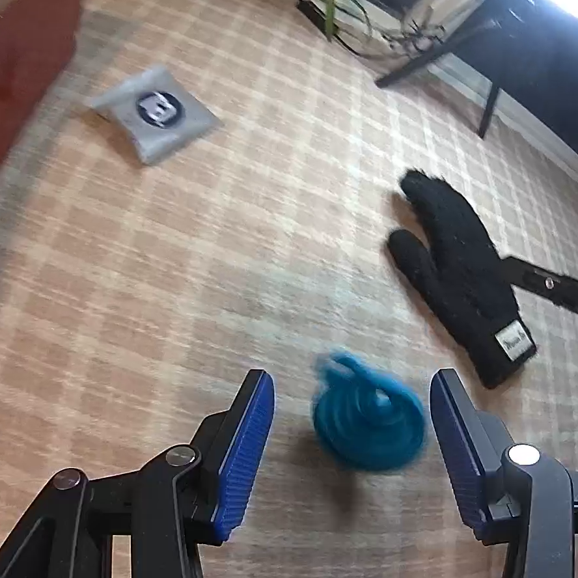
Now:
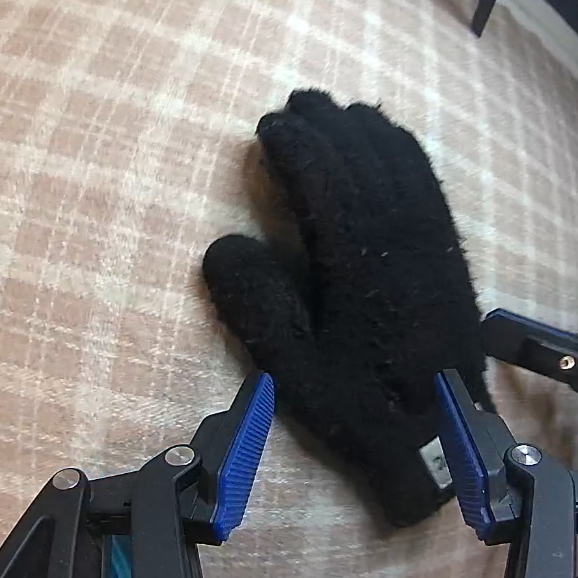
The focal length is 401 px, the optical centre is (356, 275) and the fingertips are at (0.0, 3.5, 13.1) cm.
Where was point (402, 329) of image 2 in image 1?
[476, 279]
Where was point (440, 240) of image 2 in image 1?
[485, 242]
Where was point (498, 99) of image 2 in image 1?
[500, 176]
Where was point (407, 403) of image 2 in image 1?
[484, 312]
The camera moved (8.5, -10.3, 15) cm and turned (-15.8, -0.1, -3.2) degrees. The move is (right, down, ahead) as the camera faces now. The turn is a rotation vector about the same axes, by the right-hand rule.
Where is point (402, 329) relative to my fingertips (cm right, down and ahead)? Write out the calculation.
In image 1: (476, 279)
Lens distortion: small
Corrected for the turn = (476, 279) rotated by (15.8, 0.1, 3.2) degrees = (484, 173)
Shift in y = 173 − 329 = -156 px
Pixels from centre = 173 − 275 = -102 px
Depth = (focal length × move down − pixels from centre × move ahead) / shift = (401 × (-10.3) − (-102) × 15) / (-156) = (-4130.3 − (-1530)) / (-156) = -2600.3 / (-156) = 16.7 cm
Right of the camera = (x − centre x) × depth / focal length = (402 − 356) × 16.7 / 401 = 1.9 cm
Down from the camera = (y − centre y) × depth / focal length = (329 − 275) × 16.7 / 401 = 2.2 cm
From the fingertips = (right, down, depth) − fingertips = (1.9, 2.2, 16.7) − (0.0, 3.5, 13.1) = (1.9, -1.3, 3.6) cm
Between the fingers? no
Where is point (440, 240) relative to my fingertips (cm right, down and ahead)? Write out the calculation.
In image 1: (485, 242)
Lens distortion: small
Corrected for the turn = (485, 242) rotated by (15.8, 0.1, 3.2) degrees = (499, 133)
Shift in y = 133 − 240 = -107 px
Pixels from centre = 133 − 275 = -142 px
Depth = (focal length × move down − pixels from centre × move ahead) / shift = (401 × (-10.3) − (-142) × 15) / (-107) = (-4130.3 − (-2130)) / (-107) = -2000.3 / (-107) = 18.7 cm
Right of the camera = (x − centre x) × depth / focal length = (440 − 356) × 18.7 / 401 = 3.9 cm
Down from the camera = (y − centre y) × depth / focal length = (240 − 275) × 18.7 / 401 = -1.6 cm
From the fingertips = (right, down, depth) − fingertips = (3.9, -1.6, 18.7) − (0.0, 3.5, 13.1) = (3.9, -5.1, 5.6) cm
Between the fingers? no
